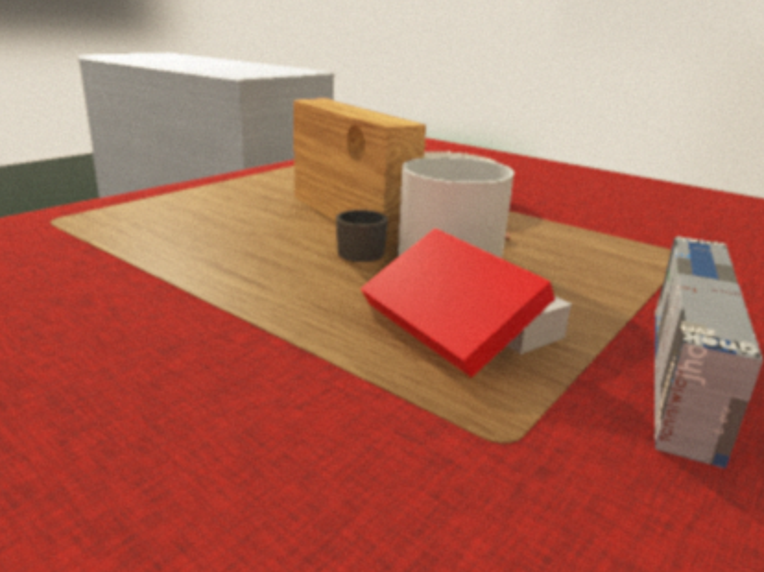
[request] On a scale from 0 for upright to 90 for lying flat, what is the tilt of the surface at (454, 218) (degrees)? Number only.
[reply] 0
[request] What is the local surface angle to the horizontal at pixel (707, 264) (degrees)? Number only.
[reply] 0
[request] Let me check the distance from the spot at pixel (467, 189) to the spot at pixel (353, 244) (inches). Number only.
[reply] 4.9
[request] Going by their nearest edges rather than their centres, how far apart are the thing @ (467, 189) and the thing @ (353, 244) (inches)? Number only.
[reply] 0.5
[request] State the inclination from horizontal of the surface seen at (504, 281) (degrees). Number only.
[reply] 29
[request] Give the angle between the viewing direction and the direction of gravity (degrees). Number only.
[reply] 65
